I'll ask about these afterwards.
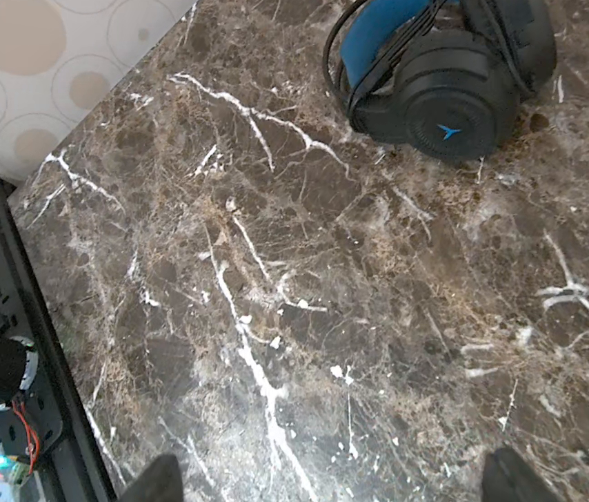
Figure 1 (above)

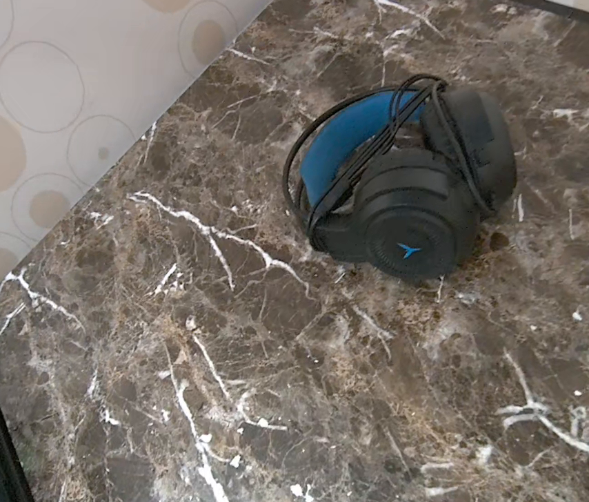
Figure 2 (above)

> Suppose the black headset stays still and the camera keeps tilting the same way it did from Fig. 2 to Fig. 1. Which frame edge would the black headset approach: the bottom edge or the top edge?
The top edge.
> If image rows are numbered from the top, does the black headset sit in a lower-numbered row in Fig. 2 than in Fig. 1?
No.
